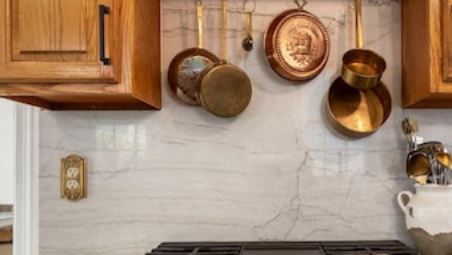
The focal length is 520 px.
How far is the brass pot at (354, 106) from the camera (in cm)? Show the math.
Edge pixels: (325, 106), (392, 106)
Real span ≈ 21.3 cm
Span in pixels = 392 - 325 = 67 px
Distance from the camera = focal length * real span / span in pixels = 520 * 21.3 / 67 = 165.3 cm
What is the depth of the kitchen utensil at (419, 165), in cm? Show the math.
Edge pixels: (418, 151), (418, 183)
Real span ≈ 9.6 cm
Span in pixels = 183 - 151 = 32 px
Distance from the camera = focal length * real span / span in pixels = 520 * 9.6 / 32 = 156.0 cm
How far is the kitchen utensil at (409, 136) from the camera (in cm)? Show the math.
Edge pixels: (406, 116), (412, 149)
Real span ≈ 10.3 cm
Span in pixels = sqrt((412 - 406)^2 + (149 - 116)^2) = 34 px
Distance from the camera = focal length * real span / span in pixels = 520 * 10.3 / 34 = 157.5 cm
